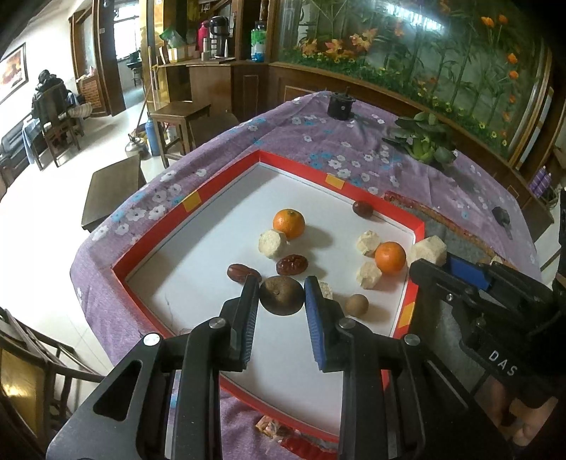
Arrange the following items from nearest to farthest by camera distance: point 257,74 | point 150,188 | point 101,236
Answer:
point 101,236 < point 150,188 < point 257,74

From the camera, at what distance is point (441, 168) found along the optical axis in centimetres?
41.5

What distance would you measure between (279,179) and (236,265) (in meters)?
0.159

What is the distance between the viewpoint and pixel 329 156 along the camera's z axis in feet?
1.214

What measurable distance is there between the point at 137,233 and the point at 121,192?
1.964 feet

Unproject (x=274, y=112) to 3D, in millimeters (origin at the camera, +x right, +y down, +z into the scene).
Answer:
(-14, -277, 455)

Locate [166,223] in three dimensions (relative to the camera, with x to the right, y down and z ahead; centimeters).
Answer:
(-12.7, -0.9, 22.1)

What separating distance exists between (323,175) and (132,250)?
0.824 feet

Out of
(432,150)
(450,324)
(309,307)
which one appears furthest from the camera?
(432,150)

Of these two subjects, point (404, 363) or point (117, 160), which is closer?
point (404, 363)

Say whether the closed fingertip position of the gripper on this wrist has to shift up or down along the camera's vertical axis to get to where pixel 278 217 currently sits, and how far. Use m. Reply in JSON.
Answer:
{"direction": "up", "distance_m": 0.049}

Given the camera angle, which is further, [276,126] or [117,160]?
[117,160]

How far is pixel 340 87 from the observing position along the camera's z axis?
3.595 ft

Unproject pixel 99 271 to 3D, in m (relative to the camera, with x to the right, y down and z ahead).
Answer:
(-0.209, 0.046, 0.184)

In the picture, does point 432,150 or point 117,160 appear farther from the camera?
point 117,160

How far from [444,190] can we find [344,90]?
1.078m

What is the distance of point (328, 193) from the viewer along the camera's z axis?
0.972 feet

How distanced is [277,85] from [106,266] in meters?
1.492

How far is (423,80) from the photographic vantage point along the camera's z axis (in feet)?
2.822

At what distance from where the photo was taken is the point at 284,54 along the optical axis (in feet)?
3.606

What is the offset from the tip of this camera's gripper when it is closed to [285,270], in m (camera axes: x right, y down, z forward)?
(0.005, 0.002, 0.069)

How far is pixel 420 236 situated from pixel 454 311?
0.532 ft

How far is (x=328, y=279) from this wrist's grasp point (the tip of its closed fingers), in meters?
0.092

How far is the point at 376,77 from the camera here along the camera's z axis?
98.7 centimetres

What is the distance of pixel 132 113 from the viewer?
2253 mm

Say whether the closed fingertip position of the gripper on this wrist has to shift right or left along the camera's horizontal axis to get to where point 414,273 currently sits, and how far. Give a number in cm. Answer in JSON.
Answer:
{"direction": "right", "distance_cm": 9.3}

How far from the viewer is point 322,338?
0.073 meters
